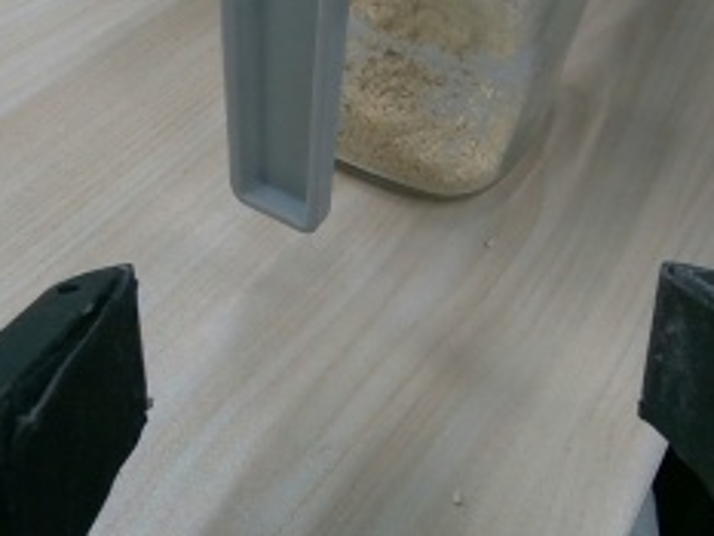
- The point at column 323, row 451 and the point at column 632, row 255: how much farther off is the second one?
- Just about 34 millimeters.
- The point at column 320, row 415 and the point at column 455, row 280: how much farther off is the second one?
- Just about 22 millimeters.
- The point at column 280, row 154 and the point at column 81, row 176: how much farther off is the second one?
- Just about 44 millimeters.
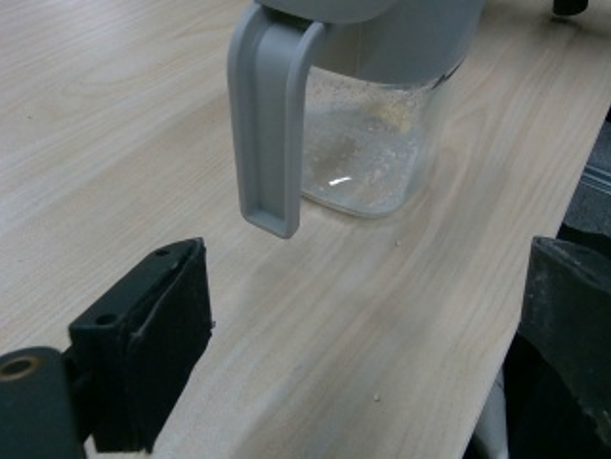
- The point at column 283, row 41 and the point at column 512, row 226: how much farther off is the second one?
- Just about 69 millimeters.
- The point at column 314, row 48 and the point at column 472, row 352: how much farther off is the second one?
- Just about 39 millimeters.
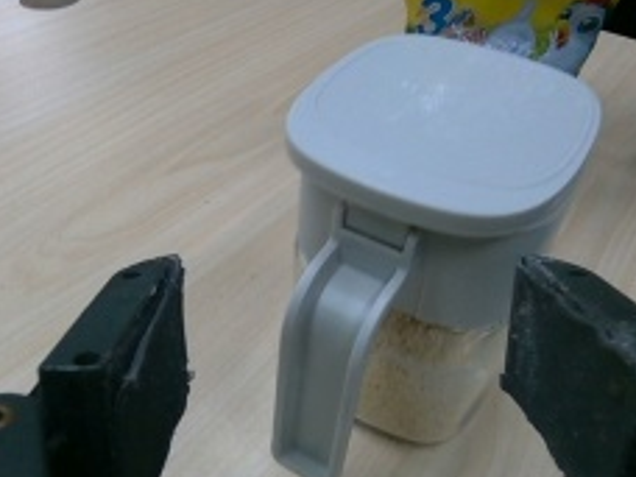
- The point at column 539, row 458 and the point at column 576, row 238: how much farther off is the second one?
- Just about 89 millimeters.
